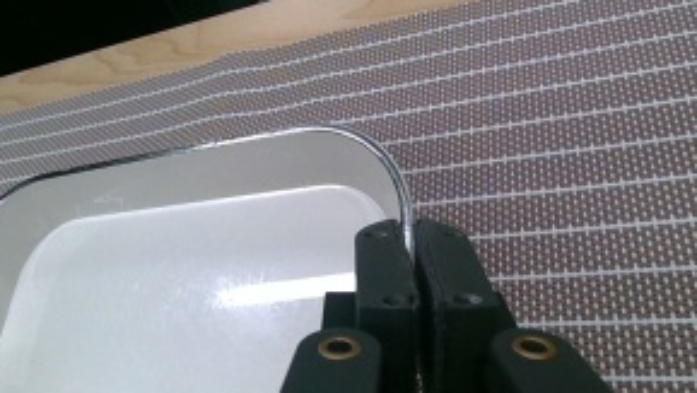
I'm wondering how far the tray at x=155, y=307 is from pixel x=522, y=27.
6 in
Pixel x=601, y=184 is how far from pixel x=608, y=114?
1 in
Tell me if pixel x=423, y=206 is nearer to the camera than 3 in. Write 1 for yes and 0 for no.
0
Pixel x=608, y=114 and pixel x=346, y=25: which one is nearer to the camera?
pixel x=608, y=114
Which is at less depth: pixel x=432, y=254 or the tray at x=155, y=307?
pixel x=432, y=254
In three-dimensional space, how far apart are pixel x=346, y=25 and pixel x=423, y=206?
4 in
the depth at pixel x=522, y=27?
7 in
